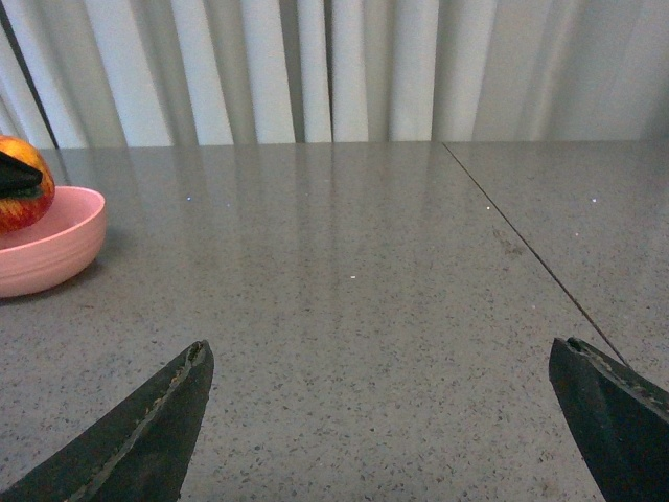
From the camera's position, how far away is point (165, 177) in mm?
562

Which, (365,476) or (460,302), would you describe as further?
(460,302)

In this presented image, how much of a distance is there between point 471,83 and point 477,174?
0.194m

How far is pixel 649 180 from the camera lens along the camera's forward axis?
528 millimetres

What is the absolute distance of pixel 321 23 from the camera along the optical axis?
596 millimetres

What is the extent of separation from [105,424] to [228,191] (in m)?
0.463

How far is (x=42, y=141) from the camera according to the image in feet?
2.265

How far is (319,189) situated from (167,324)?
0.900ft

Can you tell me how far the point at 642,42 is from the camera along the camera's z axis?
25.21 inches

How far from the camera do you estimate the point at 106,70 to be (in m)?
0.632

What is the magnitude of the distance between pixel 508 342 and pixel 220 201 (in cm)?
34.9

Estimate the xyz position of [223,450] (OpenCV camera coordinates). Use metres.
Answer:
(-0.056, 0.097, 0.207)

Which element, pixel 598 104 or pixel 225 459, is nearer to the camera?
pixel 225 459

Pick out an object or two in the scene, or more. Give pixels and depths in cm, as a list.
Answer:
- bowl (47, 246): 28.9 cm

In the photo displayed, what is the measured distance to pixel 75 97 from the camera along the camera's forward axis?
0.665 metres

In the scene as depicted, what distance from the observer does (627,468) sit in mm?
77

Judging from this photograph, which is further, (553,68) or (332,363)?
(553,68)

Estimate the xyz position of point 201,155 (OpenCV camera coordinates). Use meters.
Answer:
(-0.206, -0.155, 0.639)
